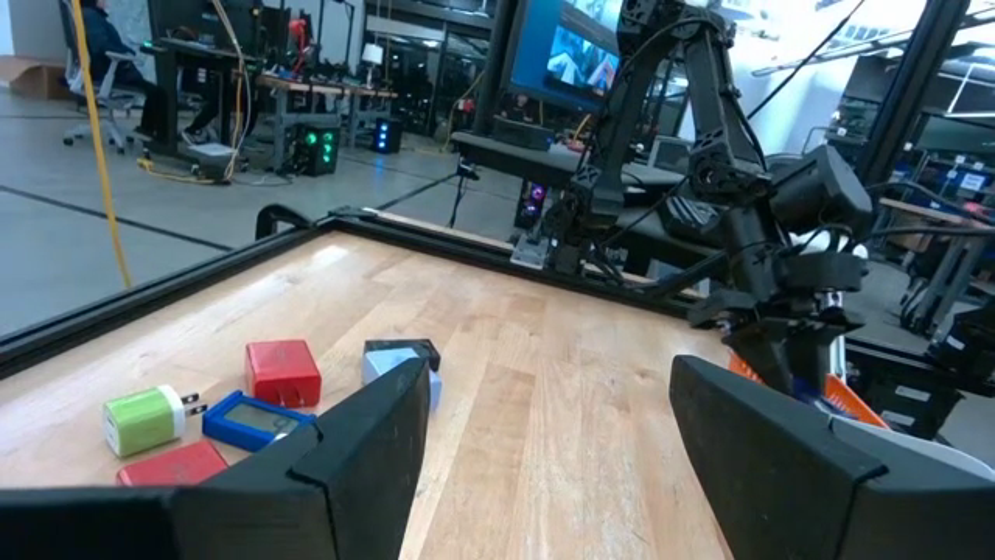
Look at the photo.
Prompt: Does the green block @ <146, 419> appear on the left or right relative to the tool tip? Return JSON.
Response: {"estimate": "left"}

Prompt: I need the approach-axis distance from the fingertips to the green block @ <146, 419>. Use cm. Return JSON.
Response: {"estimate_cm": 15.4}

